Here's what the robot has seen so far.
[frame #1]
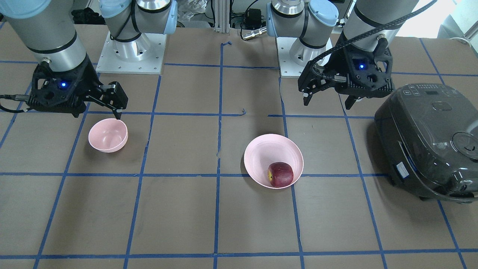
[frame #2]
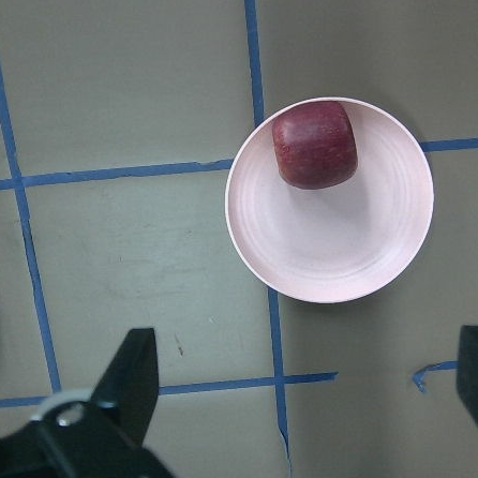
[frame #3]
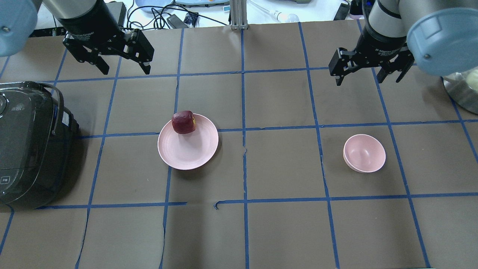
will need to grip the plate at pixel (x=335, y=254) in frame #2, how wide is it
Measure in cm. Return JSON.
{"answer_cm": 19.5}
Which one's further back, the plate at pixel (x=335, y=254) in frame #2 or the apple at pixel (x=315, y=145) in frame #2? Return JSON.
{"answer": "plate"}
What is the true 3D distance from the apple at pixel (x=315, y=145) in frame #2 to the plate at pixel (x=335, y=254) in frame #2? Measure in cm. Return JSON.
{"answer_cm": 13.9}
